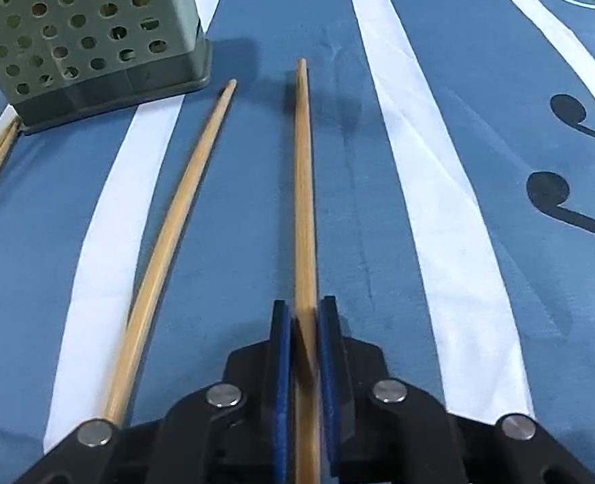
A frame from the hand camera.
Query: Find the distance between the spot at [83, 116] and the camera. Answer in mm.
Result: 216 mm
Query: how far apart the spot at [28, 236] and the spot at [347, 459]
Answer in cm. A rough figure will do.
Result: 18 cm
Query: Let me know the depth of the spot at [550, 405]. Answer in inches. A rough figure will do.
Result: 4 in
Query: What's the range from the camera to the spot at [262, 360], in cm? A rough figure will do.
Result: 10 cm
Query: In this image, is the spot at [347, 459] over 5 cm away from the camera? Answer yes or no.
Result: yes
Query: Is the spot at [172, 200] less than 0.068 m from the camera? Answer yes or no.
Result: no
